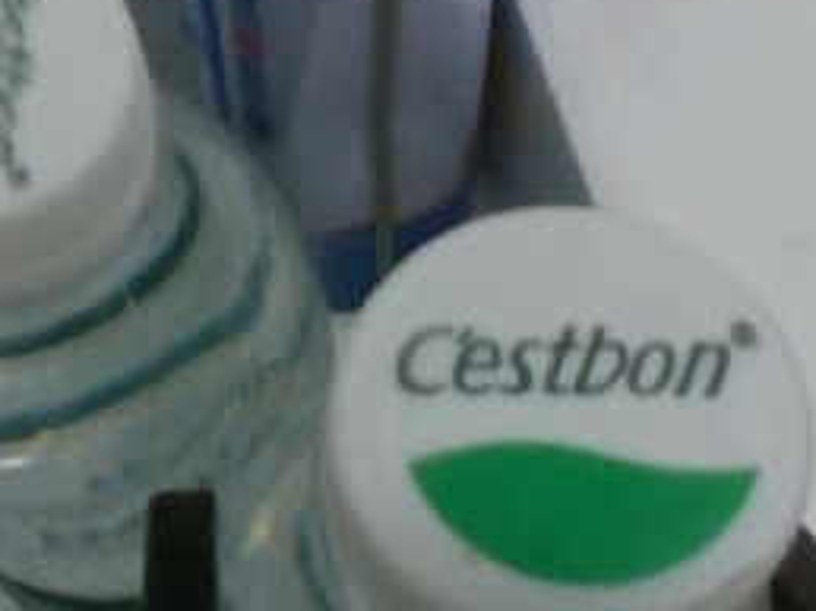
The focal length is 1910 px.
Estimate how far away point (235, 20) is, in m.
0.26
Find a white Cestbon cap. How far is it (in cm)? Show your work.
Pixel: (567, 428)
Opposite edges: (324, 452), (808, 452)
Size in pixels = 808 − 324 = 484 px
Physical size ≈ 3.5 cm
Depth = focal length × physical size ÷ size in pixels = 1910 × 3.5 ÷ 484 = 13.8 cm
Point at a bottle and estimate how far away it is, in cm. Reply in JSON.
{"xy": [90, 327], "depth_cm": 20.2}
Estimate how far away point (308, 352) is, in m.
0.23
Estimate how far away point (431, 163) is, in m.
0.31
